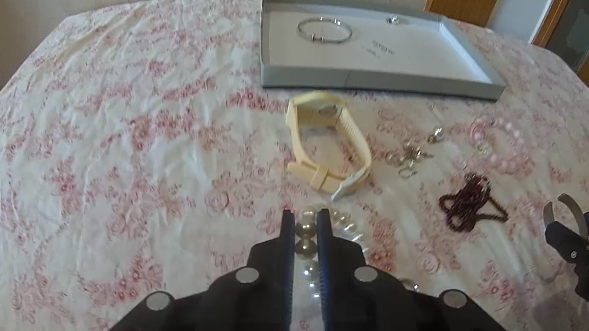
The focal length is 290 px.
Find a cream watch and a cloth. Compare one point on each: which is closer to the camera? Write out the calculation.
Cream watch: at (324, 109), depth ≈ 22.2 cm
Cloth: at (124, 169), depth ≈ 19.7 cm
Compare the depths: 19.7 < 22.2
Closer to the camera: cloth
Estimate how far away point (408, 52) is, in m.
0.356
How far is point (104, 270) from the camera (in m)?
0.145
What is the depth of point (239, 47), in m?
0.316
